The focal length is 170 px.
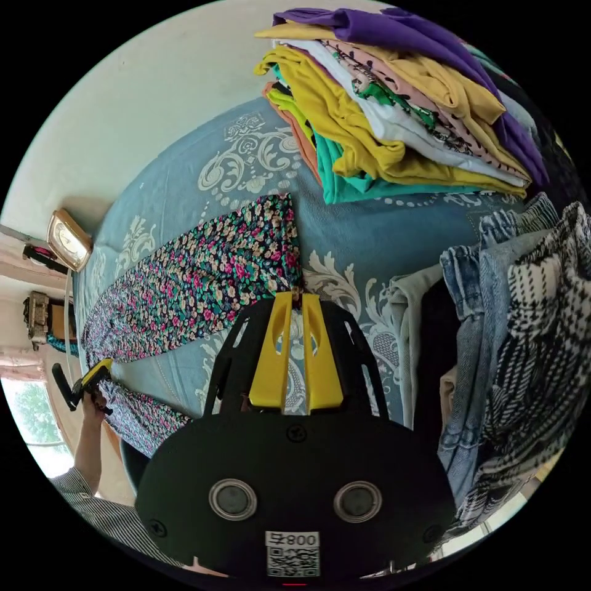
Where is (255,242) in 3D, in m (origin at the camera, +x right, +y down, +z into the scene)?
(-0.057, -0.081, 0.224)

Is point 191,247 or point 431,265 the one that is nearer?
point 431,265

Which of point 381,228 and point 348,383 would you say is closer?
point 348,383

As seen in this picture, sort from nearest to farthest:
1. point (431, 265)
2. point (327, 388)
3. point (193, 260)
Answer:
point (327, 388), point (431, 265), point (193, 260)

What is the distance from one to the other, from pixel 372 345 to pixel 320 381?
0.145 meters

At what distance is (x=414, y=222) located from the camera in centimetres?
18.4

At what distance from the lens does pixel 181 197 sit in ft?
0.962

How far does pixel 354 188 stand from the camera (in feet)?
0.435

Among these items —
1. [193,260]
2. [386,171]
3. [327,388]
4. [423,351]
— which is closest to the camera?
[327,388]

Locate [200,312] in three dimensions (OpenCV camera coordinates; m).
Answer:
(-0.148, 0.017, 0.240)

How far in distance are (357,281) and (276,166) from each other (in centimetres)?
23.6

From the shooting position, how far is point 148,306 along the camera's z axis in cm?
28.5

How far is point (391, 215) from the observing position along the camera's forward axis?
0.629ft

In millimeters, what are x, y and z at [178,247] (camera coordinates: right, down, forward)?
(-222, -101, 269)

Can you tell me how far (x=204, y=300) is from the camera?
0.238m

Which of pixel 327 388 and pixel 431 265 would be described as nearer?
pixel 327 388

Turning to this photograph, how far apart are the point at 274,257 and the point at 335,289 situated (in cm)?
8.4

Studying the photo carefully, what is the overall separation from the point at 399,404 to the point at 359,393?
0.173 meters

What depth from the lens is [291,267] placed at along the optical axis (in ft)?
0.668

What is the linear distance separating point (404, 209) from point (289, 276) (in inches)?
7.16

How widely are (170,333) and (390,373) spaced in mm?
344

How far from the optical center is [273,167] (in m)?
0.242

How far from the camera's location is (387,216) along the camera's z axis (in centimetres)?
19.3
